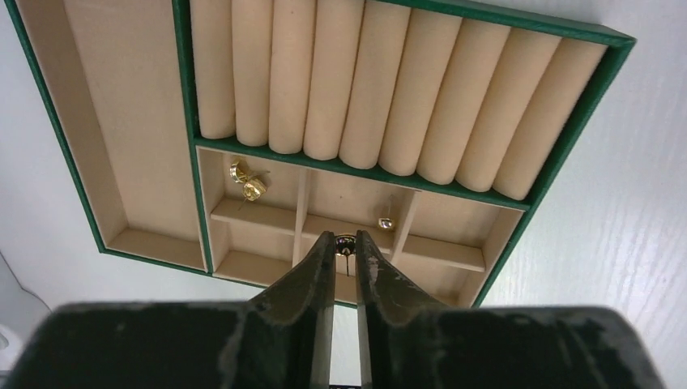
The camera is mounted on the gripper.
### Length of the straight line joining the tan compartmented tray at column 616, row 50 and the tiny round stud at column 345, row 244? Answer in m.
0.116 meters

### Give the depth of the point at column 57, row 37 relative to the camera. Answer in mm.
145 millimeters

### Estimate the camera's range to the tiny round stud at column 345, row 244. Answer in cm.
15.1 centimeters

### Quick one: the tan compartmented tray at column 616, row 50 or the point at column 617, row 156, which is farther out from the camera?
the point at column 617, row 156

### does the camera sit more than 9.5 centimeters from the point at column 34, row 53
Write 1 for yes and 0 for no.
1

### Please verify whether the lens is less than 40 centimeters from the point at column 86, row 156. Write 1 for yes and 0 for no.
1

